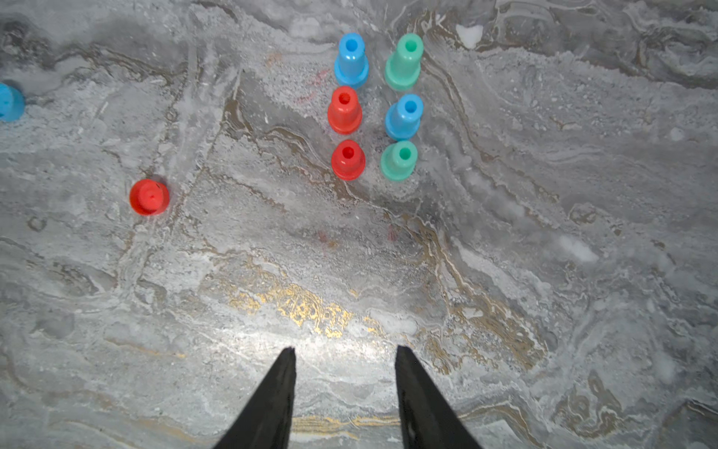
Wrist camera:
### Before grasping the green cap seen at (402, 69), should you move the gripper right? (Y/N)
Y

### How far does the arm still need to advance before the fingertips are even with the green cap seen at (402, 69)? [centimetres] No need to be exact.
14 centimetres

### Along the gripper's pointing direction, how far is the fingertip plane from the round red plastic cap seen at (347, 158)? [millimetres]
111 millimetres

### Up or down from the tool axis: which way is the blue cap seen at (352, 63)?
up

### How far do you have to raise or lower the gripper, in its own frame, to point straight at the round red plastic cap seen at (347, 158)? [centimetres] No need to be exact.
5 centimetres up

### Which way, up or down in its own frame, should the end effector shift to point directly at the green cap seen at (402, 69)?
up

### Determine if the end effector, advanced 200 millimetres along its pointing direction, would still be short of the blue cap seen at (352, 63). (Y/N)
N

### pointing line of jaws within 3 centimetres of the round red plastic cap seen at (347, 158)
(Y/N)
N

